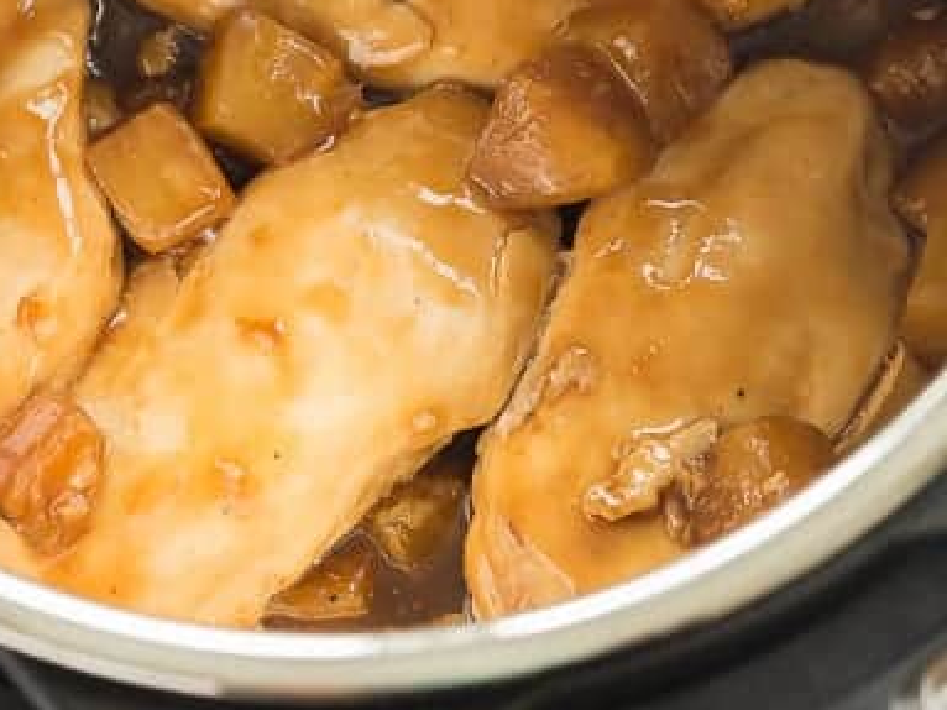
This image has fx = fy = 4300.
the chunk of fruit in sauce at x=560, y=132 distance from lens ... 79.4 cm.
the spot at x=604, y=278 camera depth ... 78.7 cm.
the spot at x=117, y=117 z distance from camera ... 83.5 cm.
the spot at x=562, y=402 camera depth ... 77.3 cm.
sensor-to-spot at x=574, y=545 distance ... 76.4 cm.
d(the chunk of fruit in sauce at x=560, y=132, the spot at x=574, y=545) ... 7.9 cm.
